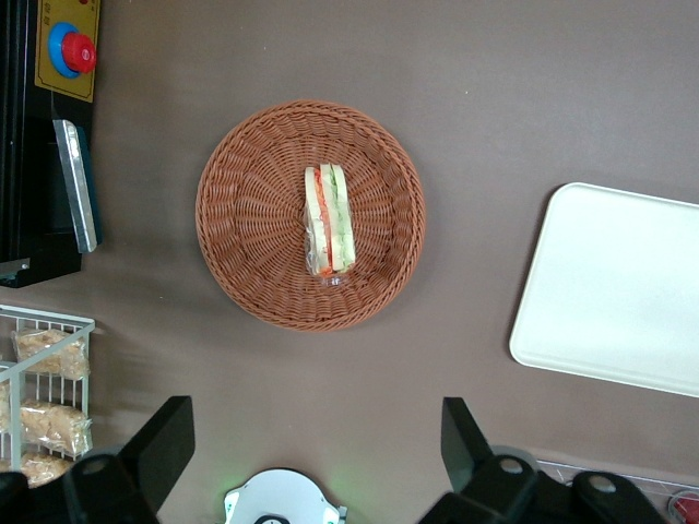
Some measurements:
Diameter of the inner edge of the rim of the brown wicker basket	27.6 centimetres
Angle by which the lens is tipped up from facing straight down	12°
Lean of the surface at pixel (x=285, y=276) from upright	78°
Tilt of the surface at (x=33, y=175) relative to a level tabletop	88°
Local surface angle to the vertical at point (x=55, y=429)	81°
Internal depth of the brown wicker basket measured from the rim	4.7 centimetres
